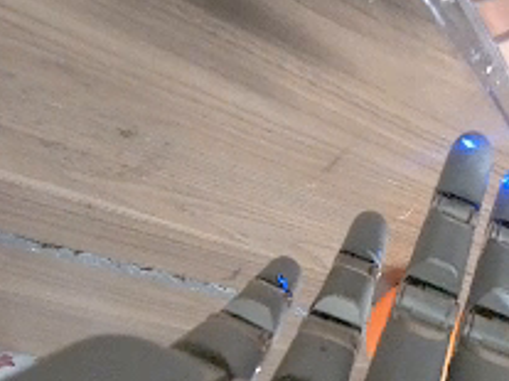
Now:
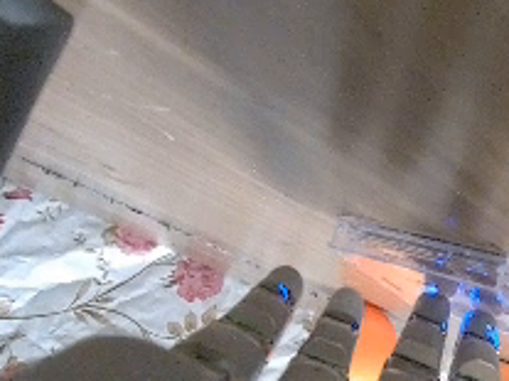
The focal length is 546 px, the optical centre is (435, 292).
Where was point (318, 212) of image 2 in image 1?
out of view
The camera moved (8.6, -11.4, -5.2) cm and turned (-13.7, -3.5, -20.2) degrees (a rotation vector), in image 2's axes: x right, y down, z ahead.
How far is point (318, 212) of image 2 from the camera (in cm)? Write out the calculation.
Same point in image 1: out of view, so can't triangulate
Estimated depth: about 21.6 cm
